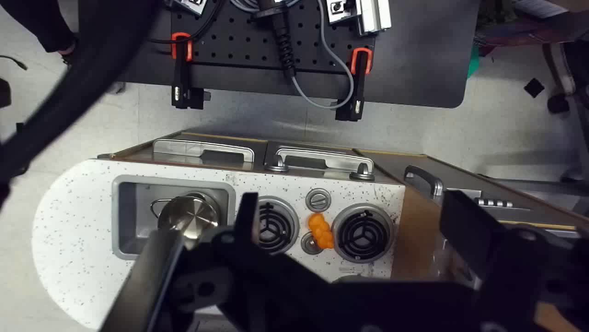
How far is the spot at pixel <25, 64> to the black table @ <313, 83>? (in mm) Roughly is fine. about 1244 millimeters
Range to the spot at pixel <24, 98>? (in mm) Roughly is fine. about 1259 millimeters
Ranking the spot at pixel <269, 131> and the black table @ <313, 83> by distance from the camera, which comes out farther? the spot at pixel <269, 131>
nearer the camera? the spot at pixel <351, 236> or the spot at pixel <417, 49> the spot at pixel <417, 49>
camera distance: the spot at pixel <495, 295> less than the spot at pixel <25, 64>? yep
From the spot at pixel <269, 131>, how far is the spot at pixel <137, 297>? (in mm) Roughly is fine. about 1218 millimeters
